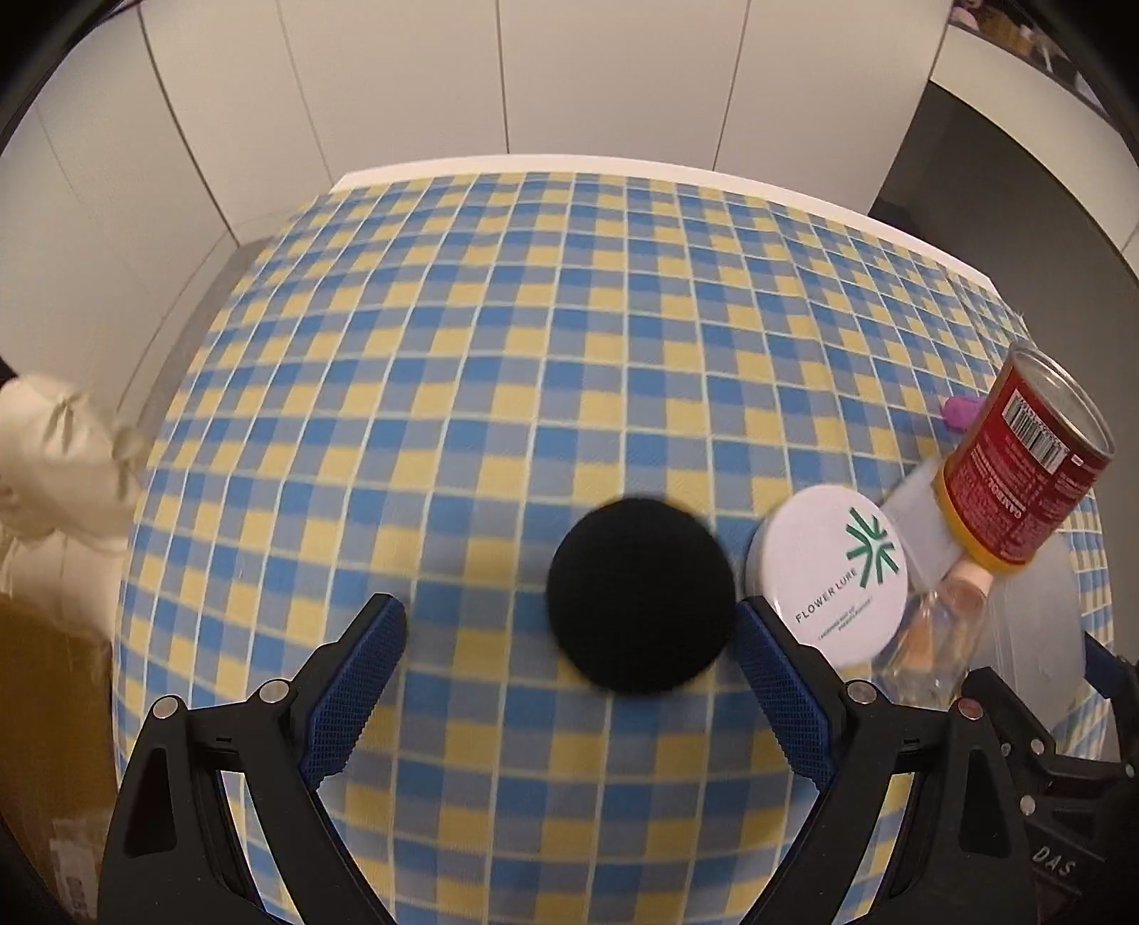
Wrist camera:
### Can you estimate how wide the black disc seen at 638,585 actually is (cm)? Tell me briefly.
The real width of the black disc seen at 638,585 is roughly 5.1 centimeters.

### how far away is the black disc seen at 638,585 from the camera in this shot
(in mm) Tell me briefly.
The range from the camera to the black disc seen at 638,585 is 113 millimeters.

